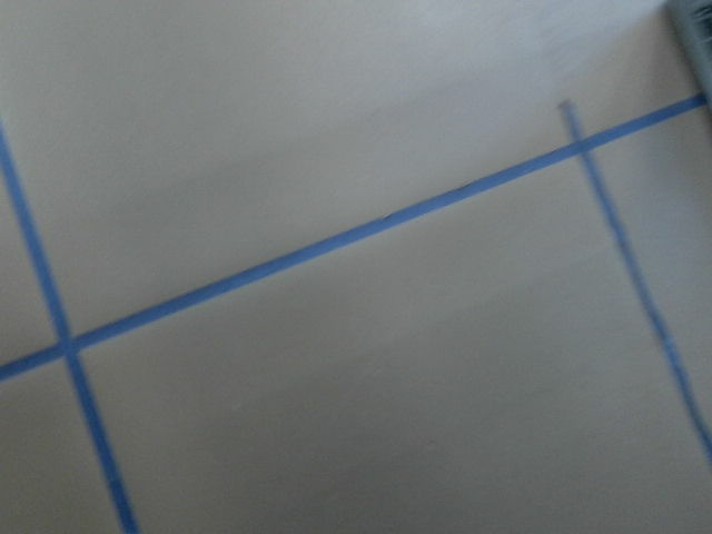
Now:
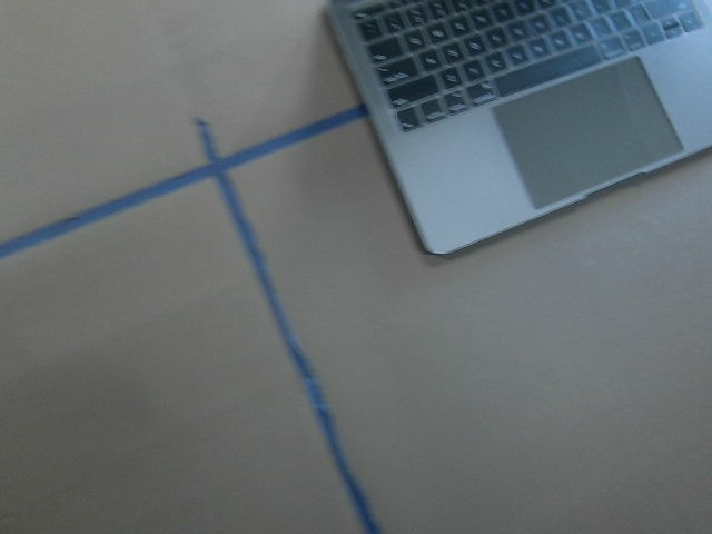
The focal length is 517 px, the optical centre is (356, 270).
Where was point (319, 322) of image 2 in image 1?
[672, 289]
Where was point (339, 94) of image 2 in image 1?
[679, 85]
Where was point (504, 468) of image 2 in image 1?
out of view
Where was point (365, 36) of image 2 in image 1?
[704, 33]
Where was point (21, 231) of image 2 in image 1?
[419, 196]
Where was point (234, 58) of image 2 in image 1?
[588, 49]
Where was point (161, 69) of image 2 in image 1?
[527, 56]
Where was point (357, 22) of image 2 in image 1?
[695, 21]
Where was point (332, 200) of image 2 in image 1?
[678, 181]
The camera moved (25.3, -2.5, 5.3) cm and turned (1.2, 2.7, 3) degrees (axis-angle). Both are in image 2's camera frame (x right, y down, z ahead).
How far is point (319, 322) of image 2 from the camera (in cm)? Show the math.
Match in image 1: (672, 289)
Lens distortion: small
Without the rotation = (672, 289) rotated by (-1.2, -2.7, -3) degrees = (640, 284)
Disparity in x = 640 - 319 = 321 px
Pixels from centre = 640 - 356 = 284 px
Depth = (focal length × move right - pixels from centre × move ahead) / disparity = (517 × 25.3 - 284 × 5.3) / 321 = (13080.1 - 1505.2) / 321 = 11574.9 / 321 = 36.1 cm
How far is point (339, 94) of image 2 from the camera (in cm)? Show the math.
Match in image 1: (679, 85)
Lens distortion: small
Without the rotation = (679, 85) rotated by (-1.2, -2.7, -3) degrees = (634, 87)
Disparity in x = 634 - 339 = 295 px
Pixels from centre = 634 - 356 = 278 px
Depth = (focal length × move right - pixels from centre × move ahead) / disparity = (517 × 25.3 - 278 × 5.3) / 295 = (13080.1 - 1473.4) / 295 = 11606.7 / 295 = 39.3 cm
